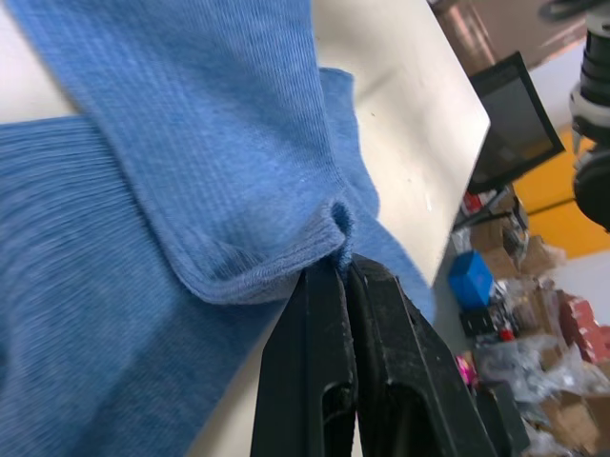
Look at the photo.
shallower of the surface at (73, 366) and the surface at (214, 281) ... the surface at (73, 366)
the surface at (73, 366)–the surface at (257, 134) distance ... 9.2 cm
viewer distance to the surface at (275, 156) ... 14.1 cm
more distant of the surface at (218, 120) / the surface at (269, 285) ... the surface at (218, 120)
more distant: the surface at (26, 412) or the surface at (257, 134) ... the surface at (257, 134)
